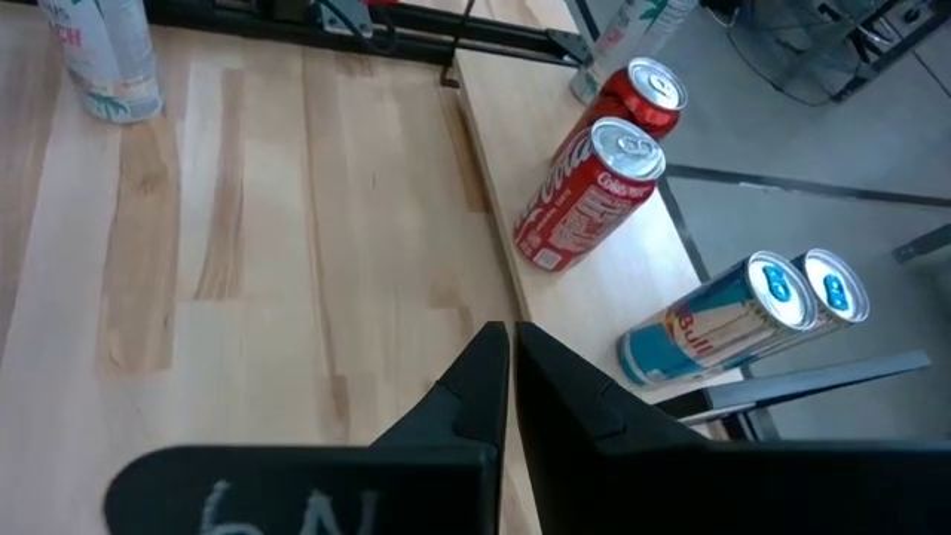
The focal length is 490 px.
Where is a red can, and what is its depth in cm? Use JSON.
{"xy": [609, 165], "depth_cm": 30.5}
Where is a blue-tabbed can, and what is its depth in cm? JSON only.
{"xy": [751, 309], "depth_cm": 28.0}
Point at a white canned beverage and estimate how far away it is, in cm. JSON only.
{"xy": [100, 27], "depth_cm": 30.8}
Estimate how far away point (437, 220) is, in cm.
44.6
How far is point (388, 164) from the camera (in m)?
0.459
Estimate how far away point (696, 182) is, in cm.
209.7
